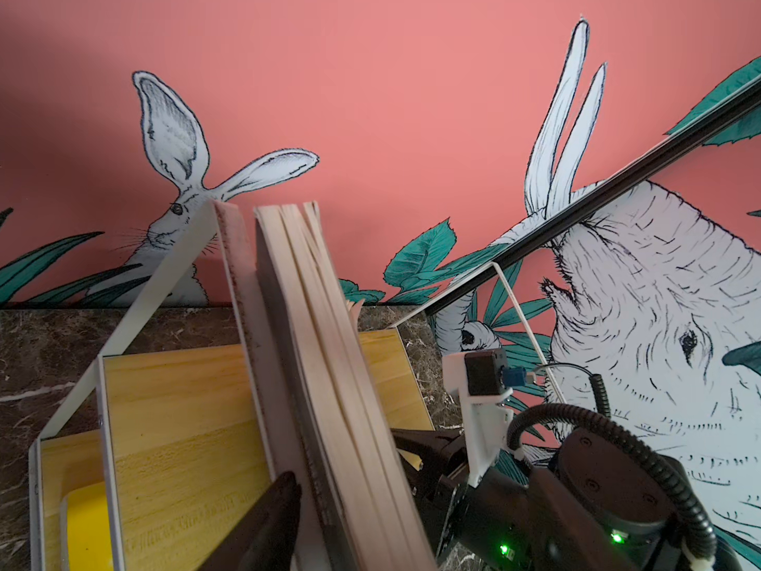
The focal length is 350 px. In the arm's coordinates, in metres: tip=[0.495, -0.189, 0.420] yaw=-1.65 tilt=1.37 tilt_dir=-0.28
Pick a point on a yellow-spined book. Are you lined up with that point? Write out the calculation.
Yellow-spined book: at (86, 546)
Spot straight below the gripper: (332, 519)
Offset right in the image: about -0.024 m
Offset up in the image: about 0.038 m (as if seen from straight overhead; perspective puts the point's pixel below the landing spot)
Image right, in the arm's axes = (cos(yaw), sin(yaw)) = (cos(-1.65), sin(-1.65)) = (-0.079, -0.997)
Image up, in the arm's axes = (-sin(yaw), cos(yaw)) = (0.997, -0.079)
Move = offset right * image right + offset up * image up = -0.024 * (-0.079, -0.997) + 0.038 * (0.997, -0.079) = (0.040, 0.021) m
Goal = tip + move = (0.495, -0.189) + (0.040, 0.021) = (0.535, -0.168) m
Length of the move = sqrt(0.040^2 + 0.021^2) = 0.045 m
Lined up (within 0.02 m)? 0.045 >= 0.02, so no
